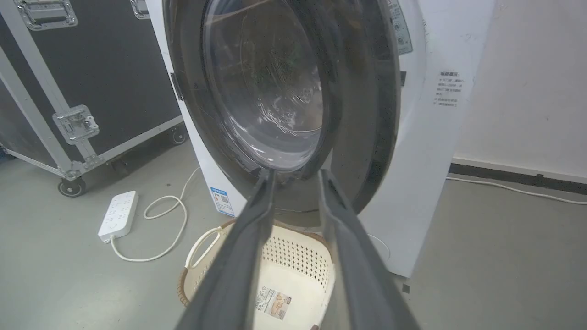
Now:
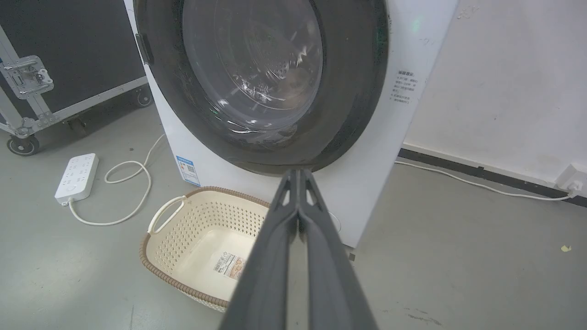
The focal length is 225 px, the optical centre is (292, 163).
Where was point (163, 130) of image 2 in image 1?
[197, 164]
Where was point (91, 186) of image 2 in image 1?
[132, 222]
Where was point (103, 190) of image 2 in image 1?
[143, 226]
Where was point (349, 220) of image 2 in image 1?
[398, 245]
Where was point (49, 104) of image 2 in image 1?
[95, 148]
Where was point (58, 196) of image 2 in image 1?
[101, 234]
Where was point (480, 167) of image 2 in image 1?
[539, 175]
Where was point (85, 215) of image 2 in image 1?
[125, 251]
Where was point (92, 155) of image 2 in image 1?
[133, 192]
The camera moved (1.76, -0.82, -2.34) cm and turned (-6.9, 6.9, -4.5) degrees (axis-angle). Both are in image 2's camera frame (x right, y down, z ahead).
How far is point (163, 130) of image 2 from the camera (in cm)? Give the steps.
Same point in image 1: (197, 164)
Lens distortion: small
Corrected for the turn = (197, 164) rotated by (6.9, -6.9, 4.5) degrees = (163, 127)
Disparity in y = 127 - 130 = -3 px, too small to triangulate
Depth ≈ 109.1 cm
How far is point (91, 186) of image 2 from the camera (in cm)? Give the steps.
Same point in image 1: (132, 222)
Lens distortion: too large to triangulate
Depth ≈ 79.4 cm
